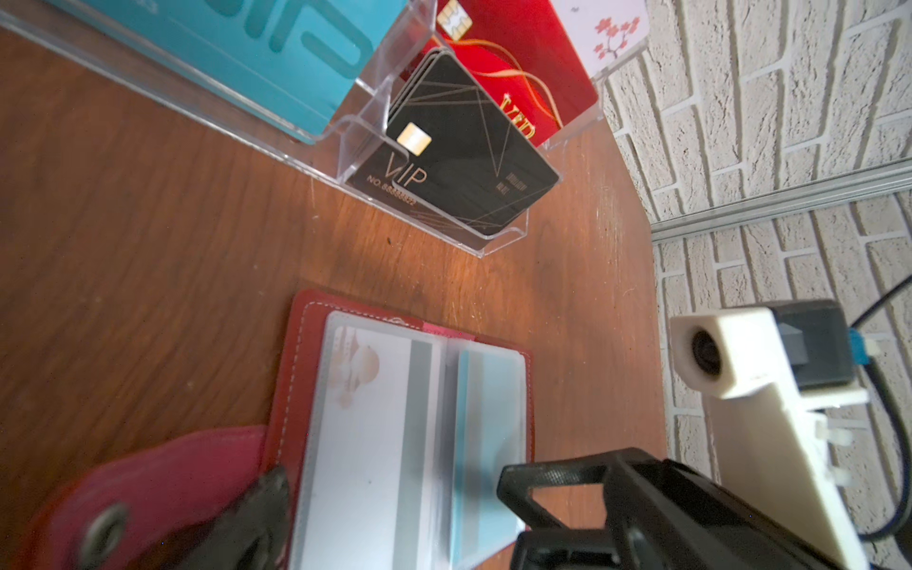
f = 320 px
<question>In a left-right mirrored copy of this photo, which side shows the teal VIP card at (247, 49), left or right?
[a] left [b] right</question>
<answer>[b]</answer>
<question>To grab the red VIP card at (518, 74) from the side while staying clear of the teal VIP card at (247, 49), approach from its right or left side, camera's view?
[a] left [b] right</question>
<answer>[b]</answer>
